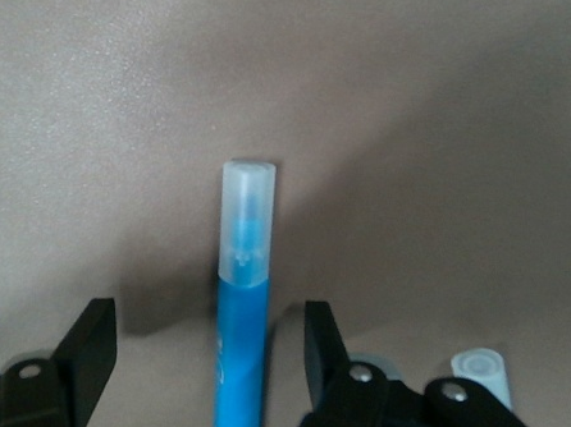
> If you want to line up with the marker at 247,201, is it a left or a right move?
right
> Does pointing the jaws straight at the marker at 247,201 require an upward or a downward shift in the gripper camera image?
up
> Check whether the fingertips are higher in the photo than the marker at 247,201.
no
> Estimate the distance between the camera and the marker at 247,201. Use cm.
14.9 cm
